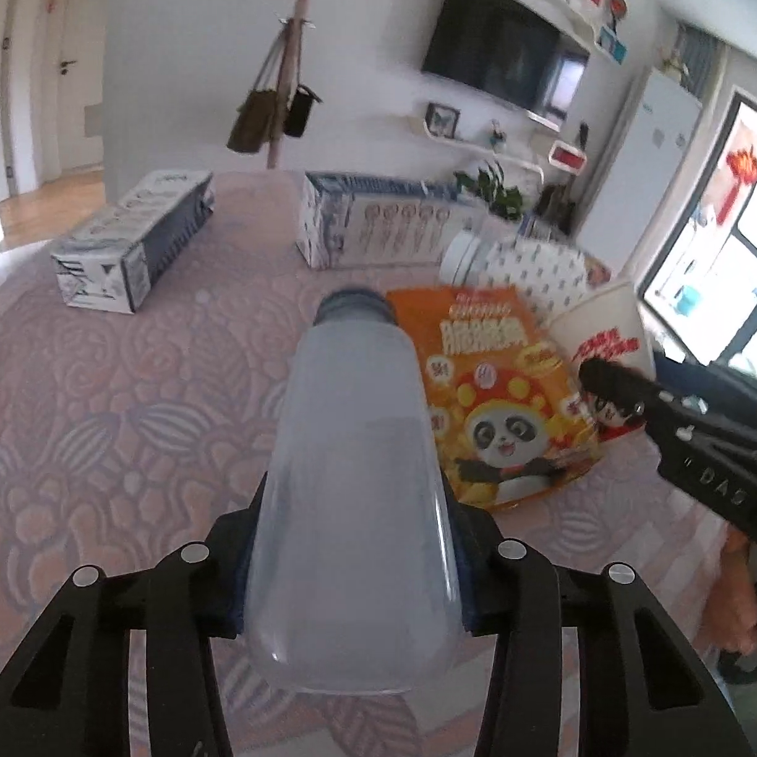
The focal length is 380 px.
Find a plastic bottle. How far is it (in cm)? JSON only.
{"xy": [354, 605], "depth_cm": 6.4}
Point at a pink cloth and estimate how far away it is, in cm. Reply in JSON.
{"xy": [75, 438], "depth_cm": 13.3}
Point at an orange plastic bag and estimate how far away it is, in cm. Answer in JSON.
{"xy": [515, 432], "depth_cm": 15.5}
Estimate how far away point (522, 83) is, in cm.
141.3
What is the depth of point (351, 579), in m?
0.068
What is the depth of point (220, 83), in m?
1.087
